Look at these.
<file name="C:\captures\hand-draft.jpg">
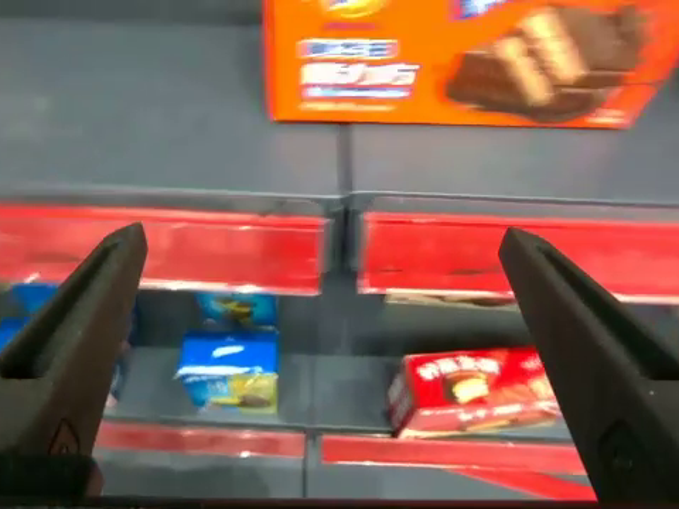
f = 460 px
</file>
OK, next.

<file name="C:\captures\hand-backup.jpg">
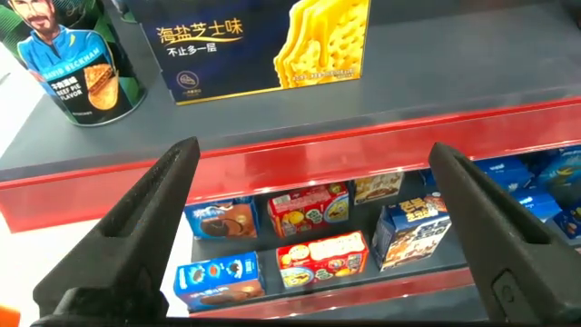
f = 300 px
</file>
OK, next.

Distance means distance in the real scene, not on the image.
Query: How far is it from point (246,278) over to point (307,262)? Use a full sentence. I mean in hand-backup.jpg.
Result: The direct distance between point (246,278) and point (307,262) works out to 9 cm.
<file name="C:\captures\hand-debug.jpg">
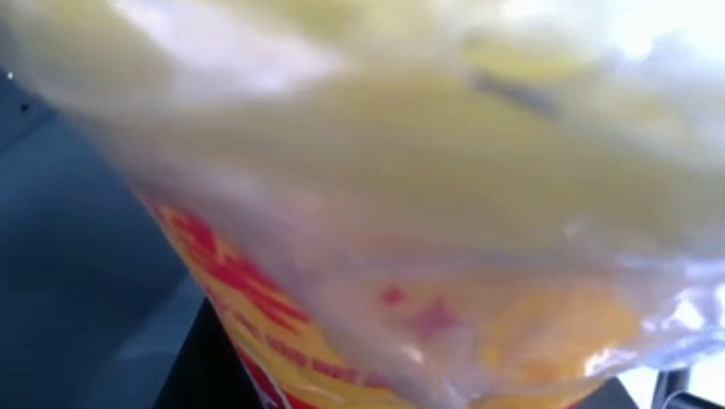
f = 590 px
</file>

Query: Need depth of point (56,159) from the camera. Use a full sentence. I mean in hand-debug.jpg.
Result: Point (56,159) appears at a camera distance of 36 cm.
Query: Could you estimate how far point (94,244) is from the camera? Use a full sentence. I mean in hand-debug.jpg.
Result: The distance from the camera to point (94,244) is 33 cm.
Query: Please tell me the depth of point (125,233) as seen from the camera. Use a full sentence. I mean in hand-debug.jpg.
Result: The estimated depth of point (125,233) from the camera is 34 cm.
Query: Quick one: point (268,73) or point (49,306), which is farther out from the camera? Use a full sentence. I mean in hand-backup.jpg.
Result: Between point (268,73) and point (49,306), the one that lies farther from the camera is point (268,73).
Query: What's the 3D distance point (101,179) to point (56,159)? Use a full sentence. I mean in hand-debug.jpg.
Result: Taking depth into account, point (101,179) and point (56,159) are 3 cm apart.
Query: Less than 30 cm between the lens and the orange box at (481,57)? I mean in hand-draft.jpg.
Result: Yes.
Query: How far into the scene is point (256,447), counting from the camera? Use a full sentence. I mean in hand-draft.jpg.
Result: Point (256,447) lies at roughly 59 cm from the camera.
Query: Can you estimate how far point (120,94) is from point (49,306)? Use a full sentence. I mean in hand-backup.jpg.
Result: As the crow flies, point (49,306) to point (120,94) is 18 cm.
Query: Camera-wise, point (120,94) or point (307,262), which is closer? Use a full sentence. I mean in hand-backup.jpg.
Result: Of point (120,94) and point (307,262), the camera is closer to point (120,94).
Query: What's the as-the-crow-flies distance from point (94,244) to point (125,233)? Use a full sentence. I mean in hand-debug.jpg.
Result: distance from point (94,244) to point (125,233) is roughly 2 cm
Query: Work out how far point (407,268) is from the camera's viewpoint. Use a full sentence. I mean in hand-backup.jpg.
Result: Point (407,268) is at a depth of 46 cm.
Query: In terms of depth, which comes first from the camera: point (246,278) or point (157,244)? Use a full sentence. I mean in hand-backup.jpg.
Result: Of point (246,278) and point (157,244), the one in front from the camera's view is point (157,244).
